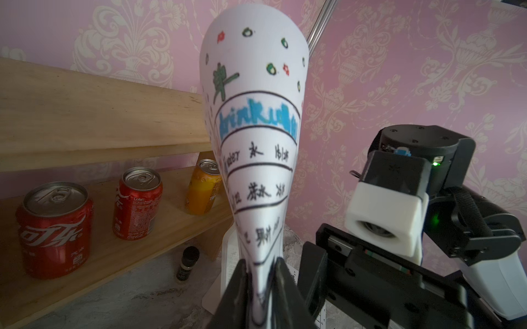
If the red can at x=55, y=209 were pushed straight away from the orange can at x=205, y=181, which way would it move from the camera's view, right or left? left
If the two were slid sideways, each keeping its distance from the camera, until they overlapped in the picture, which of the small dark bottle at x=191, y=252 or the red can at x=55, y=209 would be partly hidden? the small dark bottle
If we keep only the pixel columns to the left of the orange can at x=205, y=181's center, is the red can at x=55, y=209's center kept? yes
